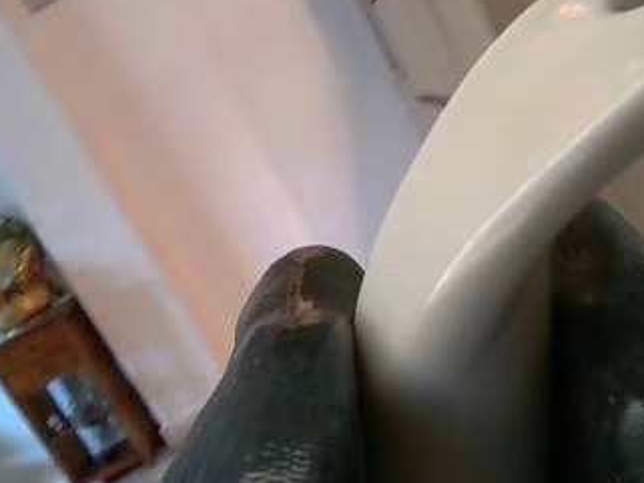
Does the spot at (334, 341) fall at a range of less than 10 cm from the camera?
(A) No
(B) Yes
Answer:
B
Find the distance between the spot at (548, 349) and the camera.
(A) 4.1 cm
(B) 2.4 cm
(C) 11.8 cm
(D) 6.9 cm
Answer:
D
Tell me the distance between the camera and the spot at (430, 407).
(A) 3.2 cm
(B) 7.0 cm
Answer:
B
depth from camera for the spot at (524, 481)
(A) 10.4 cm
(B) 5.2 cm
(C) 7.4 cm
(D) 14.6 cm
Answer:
C
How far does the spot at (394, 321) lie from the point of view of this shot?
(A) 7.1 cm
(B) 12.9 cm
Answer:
A
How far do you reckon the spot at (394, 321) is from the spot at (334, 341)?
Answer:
0.6 cm
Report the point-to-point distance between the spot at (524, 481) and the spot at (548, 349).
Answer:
1.4 cm
